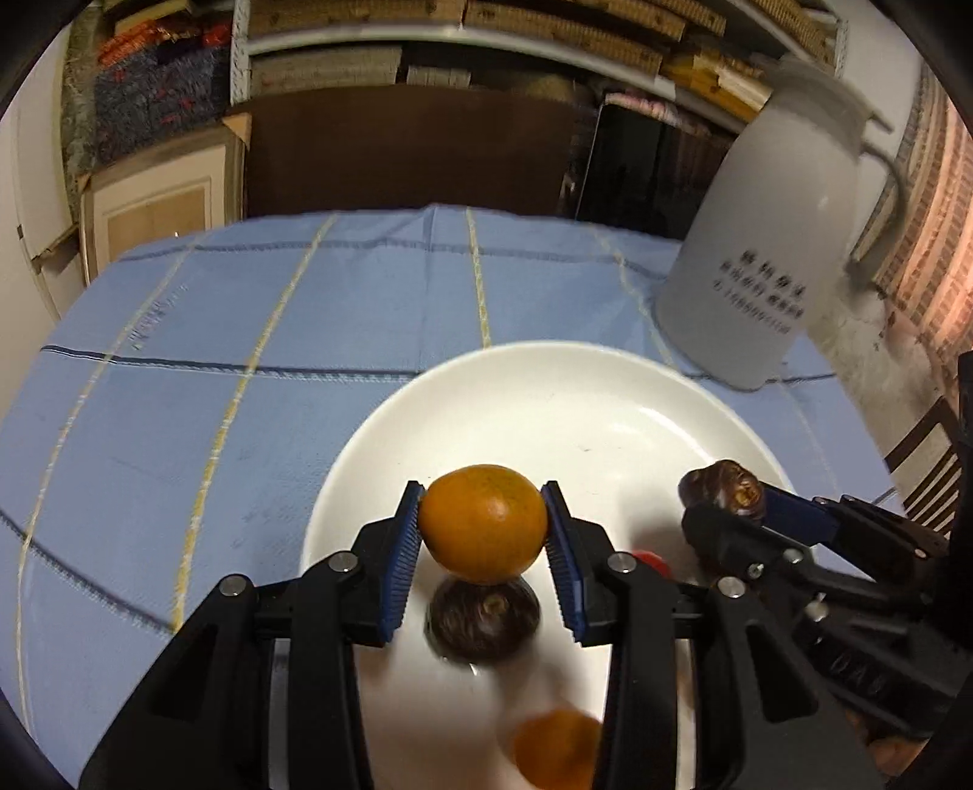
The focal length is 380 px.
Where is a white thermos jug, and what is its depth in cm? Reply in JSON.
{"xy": [768, 239], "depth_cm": 19.3}
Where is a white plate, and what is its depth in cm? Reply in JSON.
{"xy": [606, 423], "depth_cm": 21.1}
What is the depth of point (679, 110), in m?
0.754
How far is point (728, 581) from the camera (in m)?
0.064
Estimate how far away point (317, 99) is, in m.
0.612
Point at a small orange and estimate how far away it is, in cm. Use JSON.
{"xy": [481, 516], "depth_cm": 9.5}
